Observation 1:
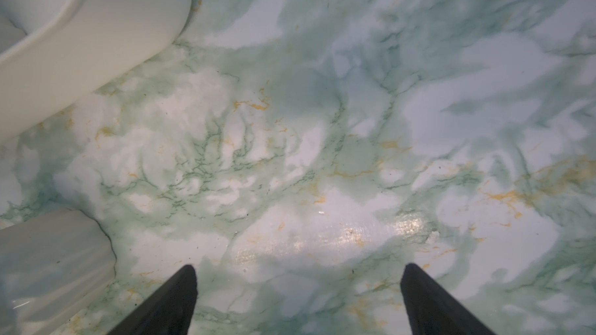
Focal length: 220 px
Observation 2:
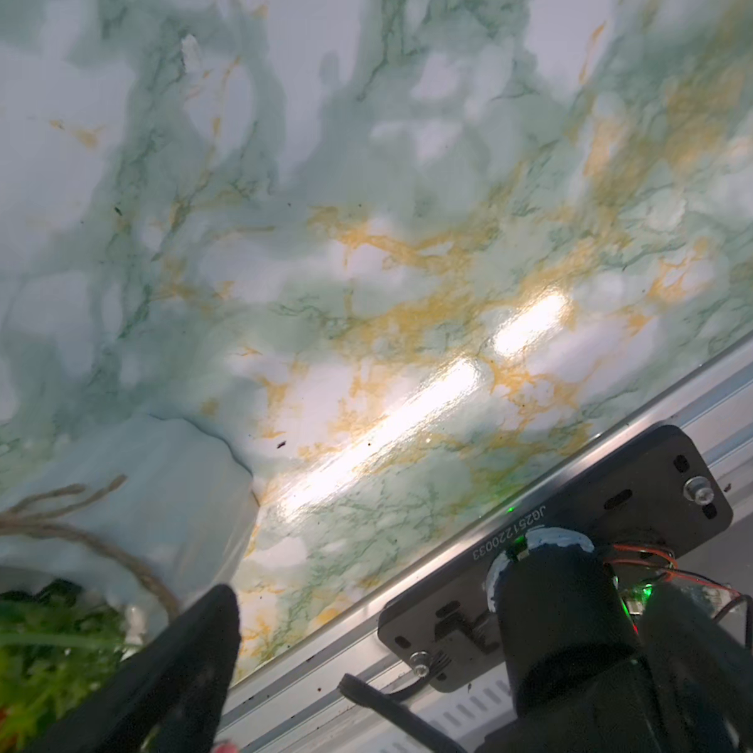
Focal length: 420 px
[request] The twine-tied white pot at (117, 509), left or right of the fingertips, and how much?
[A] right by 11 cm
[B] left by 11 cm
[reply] [B] left by 11 cm
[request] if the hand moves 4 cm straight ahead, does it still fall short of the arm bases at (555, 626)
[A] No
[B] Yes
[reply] [B] Yes
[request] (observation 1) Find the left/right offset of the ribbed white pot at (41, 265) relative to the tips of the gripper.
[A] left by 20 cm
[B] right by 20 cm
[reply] [A] left by 20 cm
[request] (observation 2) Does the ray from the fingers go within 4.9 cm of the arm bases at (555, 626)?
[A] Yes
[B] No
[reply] [B] No
